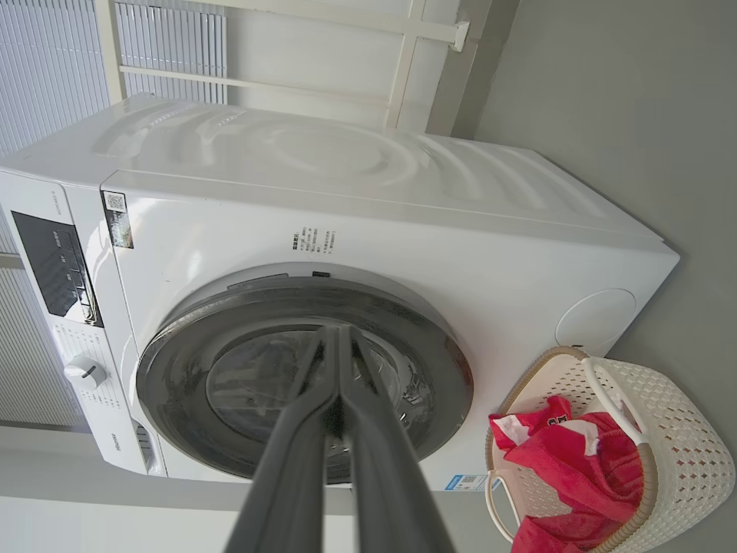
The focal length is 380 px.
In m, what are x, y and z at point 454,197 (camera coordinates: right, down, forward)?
(0.110, -0.102, 0.521)

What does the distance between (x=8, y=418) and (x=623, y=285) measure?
2.658 m

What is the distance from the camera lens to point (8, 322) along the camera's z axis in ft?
4.909

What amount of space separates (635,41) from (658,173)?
0.235 meters

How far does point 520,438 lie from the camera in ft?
2.033

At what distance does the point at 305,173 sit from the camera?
516 millimetres

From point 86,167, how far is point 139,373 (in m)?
0.265

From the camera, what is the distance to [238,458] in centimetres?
58.8

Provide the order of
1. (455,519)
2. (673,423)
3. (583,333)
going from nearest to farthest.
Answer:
(673,423), (583,333), (455,519)

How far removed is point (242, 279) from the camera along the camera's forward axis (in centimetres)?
43.7

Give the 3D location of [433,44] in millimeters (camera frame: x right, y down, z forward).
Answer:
(204, -748, 1299)

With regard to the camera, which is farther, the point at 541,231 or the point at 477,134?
the point at 477,134

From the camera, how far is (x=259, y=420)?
590 millimetres

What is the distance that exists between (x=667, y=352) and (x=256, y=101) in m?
1.289

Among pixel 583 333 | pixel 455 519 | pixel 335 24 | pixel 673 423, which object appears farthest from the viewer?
pixel 335 24

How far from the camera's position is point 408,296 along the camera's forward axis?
46.9cm

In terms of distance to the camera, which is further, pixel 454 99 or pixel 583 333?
pixel 454 99

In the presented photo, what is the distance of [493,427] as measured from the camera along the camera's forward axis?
2.065 ft

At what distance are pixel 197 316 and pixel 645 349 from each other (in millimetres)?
613

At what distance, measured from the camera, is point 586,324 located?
1.825 ft

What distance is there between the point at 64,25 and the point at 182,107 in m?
0.852

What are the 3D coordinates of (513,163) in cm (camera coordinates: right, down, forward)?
(26.5, -20.8, 74.7)

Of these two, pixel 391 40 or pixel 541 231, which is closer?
pixel 541 231
